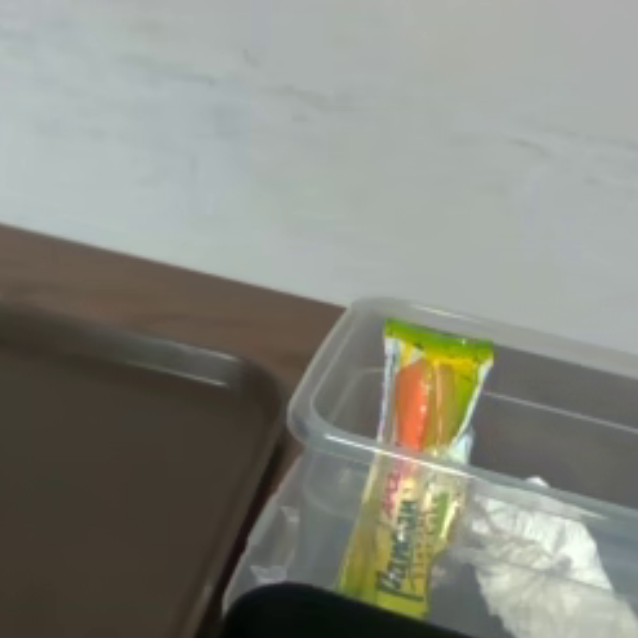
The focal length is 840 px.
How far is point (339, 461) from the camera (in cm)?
30.8
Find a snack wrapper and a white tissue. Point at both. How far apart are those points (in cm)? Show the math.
Snack wrapper: at (440, 362), depth ≈ 35.0 cm
White tissue: at (559, 610), depth ≈ 32.7 cm
Difference across the image ≈ 10.8 cm
Depth difference = 35.0 - 32.7 = 2.3 cm
Total distance = √(difference across the image² + depth difference²) = √(10.8² + 2.3²) = 11.0 cm
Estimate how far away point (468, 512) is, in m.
0.316
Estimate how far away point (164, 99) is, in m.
0.577
